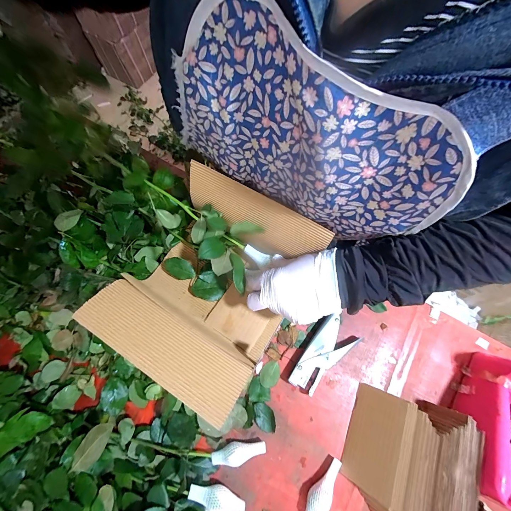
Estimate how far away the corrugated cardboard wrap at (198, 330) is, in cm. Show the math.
Edge pixels: (253, 190), (144, 374)
True span ≈ 29.8 cm
Span in pixels = sqrt((253 - 144)^2 + (374 - 190)^2) = 214 px
Focal length ≈ 250 px
Distance from the camera = focal length * true span / span in pixels = 250 * 29.8 / 214 = 34.8 cm
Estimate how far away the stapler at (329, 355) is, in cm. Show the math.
Edge pixels: (340, 323), (288, 382)
True span ≈ 14.3 cm
Span in pixels = sqrt((340 - 288)^2 + (382 - 323)^2) = 79 px
Distance from the camera = focal length * true span / span in pixels = 250 * 14.3 / 79 = 45.3 cm
